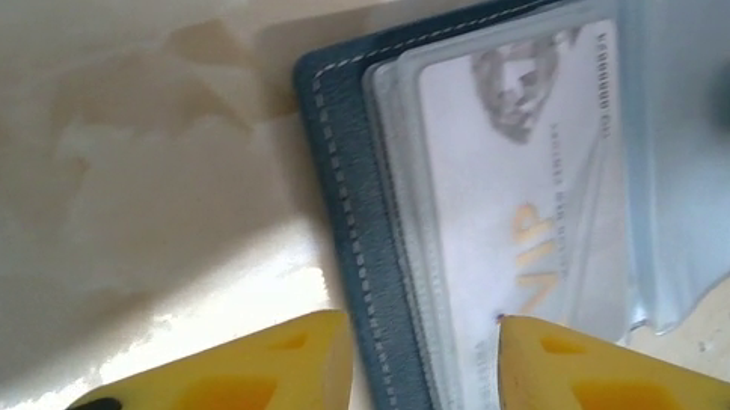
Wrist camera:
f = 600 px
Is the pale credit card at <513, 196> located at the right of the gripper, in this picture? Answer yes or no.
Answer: Yes
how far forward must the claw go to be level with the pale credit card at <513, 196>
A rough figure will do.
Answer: That'd be 0.04 m.
